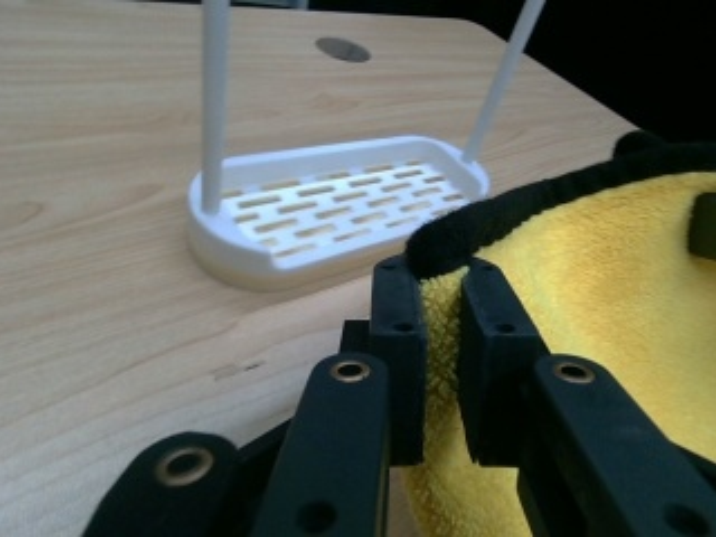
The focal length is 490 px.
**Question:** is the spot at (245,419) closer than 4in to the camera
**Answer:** no

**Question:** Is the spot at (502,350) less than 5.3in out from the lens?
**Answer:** yes

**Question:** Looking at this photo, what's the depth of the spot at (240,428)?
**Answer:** 6.7in

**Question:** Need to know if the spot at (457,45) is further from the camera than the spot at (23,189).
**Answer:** yes

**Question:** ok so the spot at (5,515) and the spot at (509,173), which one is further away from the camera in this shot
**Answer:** the spot at (509,173)

